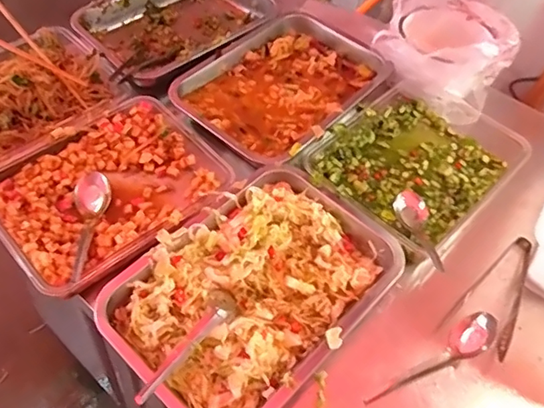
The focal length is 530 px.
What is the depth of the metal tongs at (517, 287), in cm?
61.4
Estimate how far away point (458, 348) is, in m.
0.55
